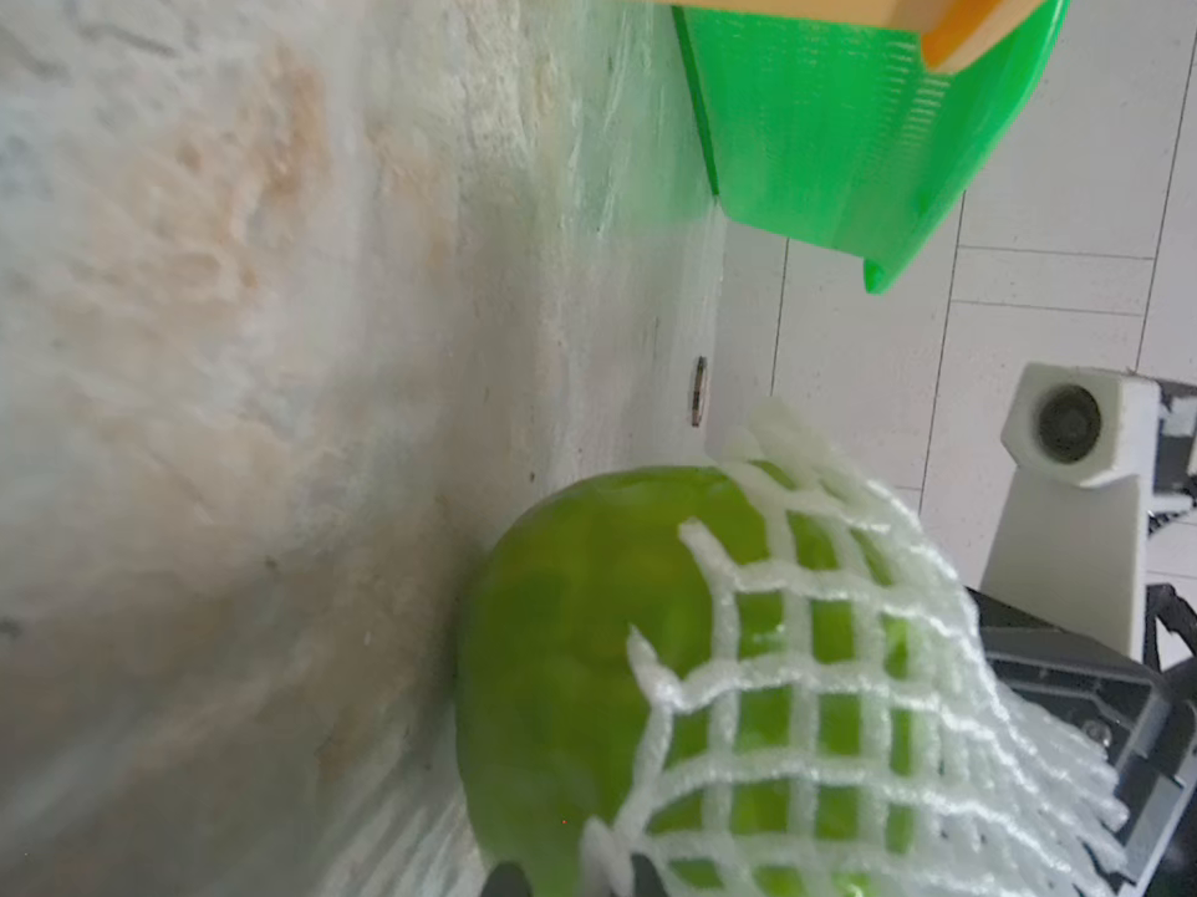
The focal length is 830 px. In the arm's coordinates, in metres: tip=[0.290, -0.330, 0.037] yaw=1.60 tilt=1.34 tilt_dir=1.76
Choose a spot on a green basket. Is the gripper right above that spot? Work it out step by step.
Green basket: at (849, 139)
Going straight down, the gripper lands at: (359, 840)
Gap right in the image ≈ 0.246 m
Gap up in the image ≈ 0.072 m
Image right, in the arm's axes = (cos(yaw), sin(yaw)) = (cos(1.60), sin(1.60)) = (-0.029, 1.000)
Image up, in the arm's axes = (-sin(yaw), cos(yaw)) = (-1.000, -0.029)
Move = gap right × image right + gap up × image up = 0.246 × (-0.029, 1.000) + 0.072 × (-1.000, -0.029) = (-0.079, 0.244) m
Goal = tip + move = (0.290, -0.330) + (-0.079, 0.244) = (0.211, -0.086) m
Distance to move = √((-0.079)² + 0.244²) = 0.256 m
Lined up (within 0.02 m)? 0.256 ≥ 0.02, so no
